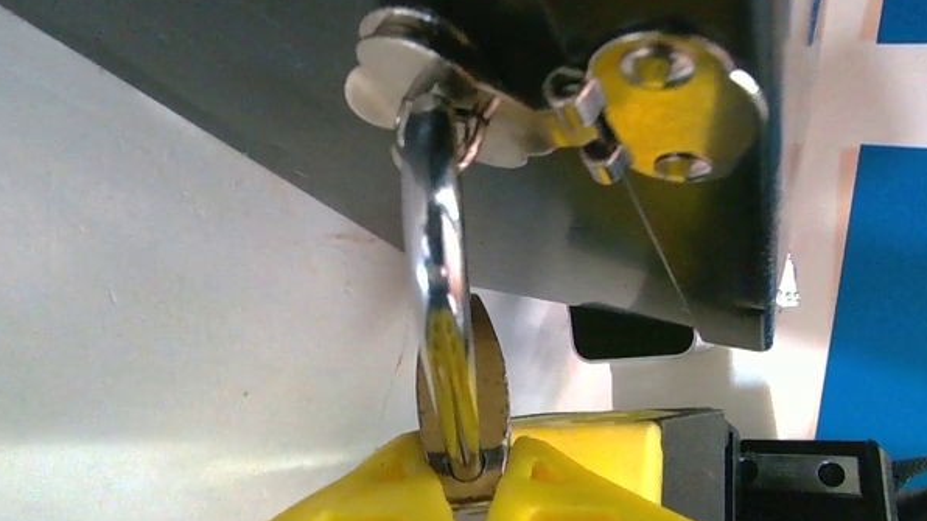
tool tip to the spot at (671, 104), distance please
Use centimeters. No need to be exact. 6
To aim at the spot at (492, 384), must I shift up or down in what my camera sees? up
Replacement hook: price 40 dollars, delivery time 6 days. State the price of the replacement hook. 40 dollars
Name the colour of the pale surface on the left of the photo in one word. White
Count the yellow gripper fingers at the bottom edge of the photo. two
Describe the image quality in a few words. Slightly soft and grainy
